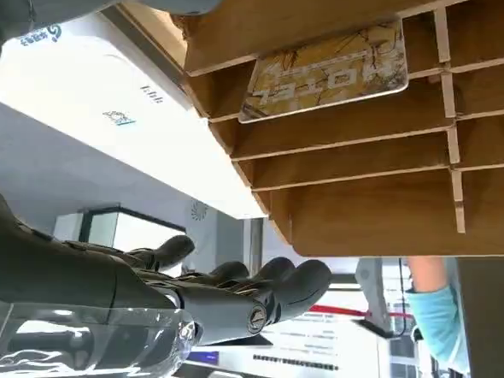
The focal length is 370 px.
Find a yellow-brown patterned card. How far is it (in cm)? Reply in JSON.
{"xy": [344, 69], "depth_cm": 12.2}
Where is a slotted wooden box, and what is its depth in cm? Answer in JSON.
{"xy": [477, 189], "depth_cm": 20.4}
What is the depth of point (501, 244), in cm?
18.9
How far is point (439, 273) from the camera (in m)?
0.796
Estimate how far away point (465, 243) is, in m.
0.196
